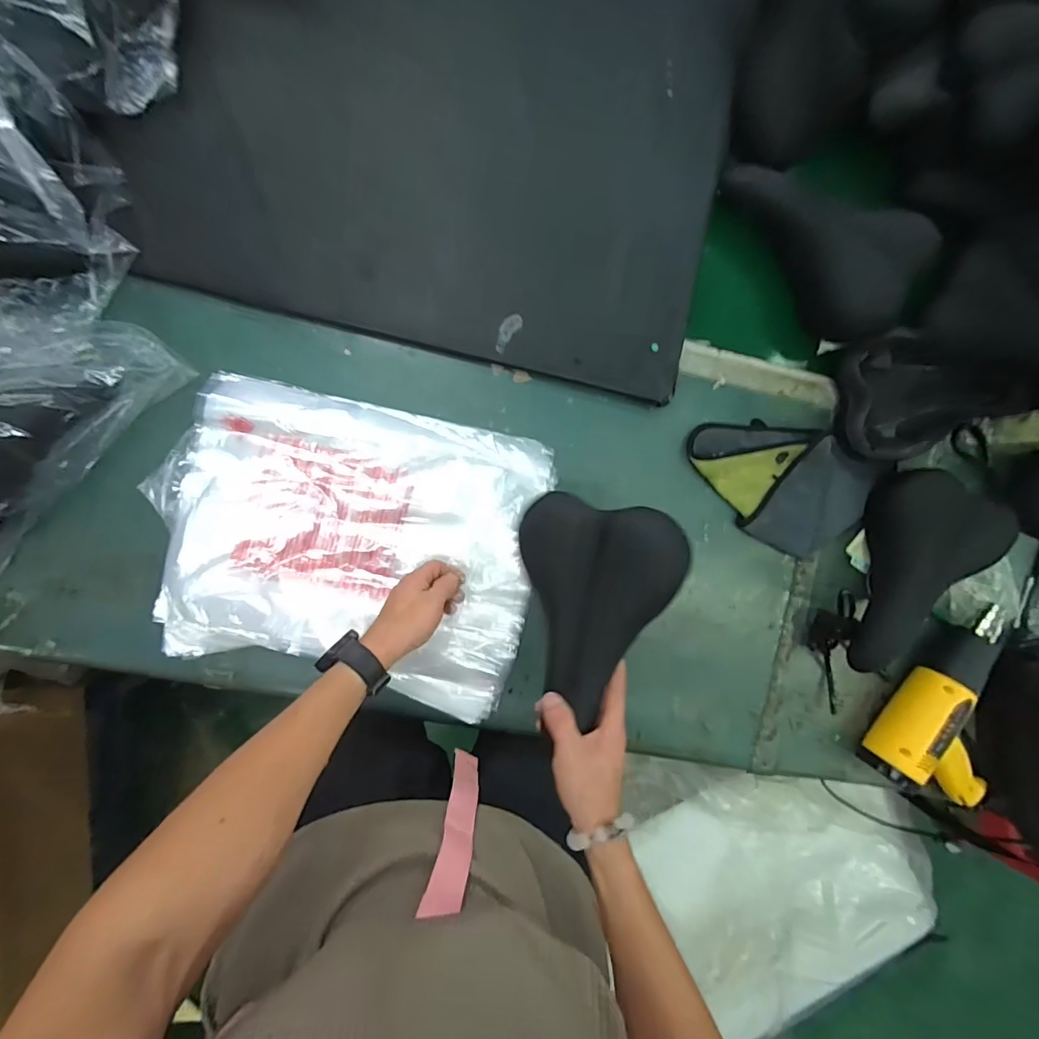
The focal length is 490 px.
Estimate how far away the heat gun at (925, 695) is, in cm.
64.9
